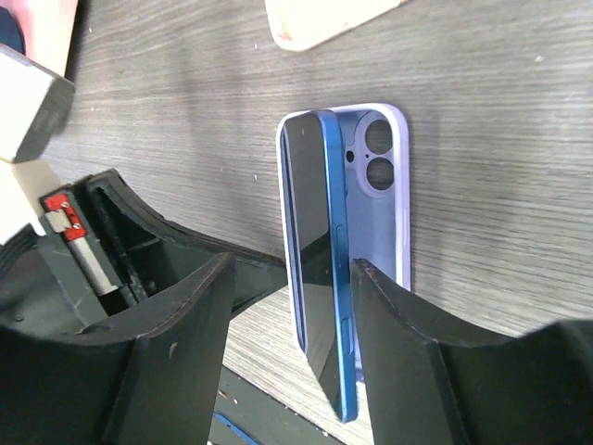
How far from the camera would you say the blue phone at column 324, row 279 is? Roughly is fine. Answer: 16 centimeters
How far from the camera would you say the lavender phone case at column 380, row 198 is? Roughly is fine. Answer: 18 centimeters
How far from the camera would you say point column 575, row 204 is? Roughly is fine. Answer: 13 centimeters
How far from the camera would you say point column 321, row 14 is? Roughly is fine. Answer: 18 centimeters
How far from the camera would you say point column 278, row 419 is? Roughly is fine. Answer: 29 centimeters
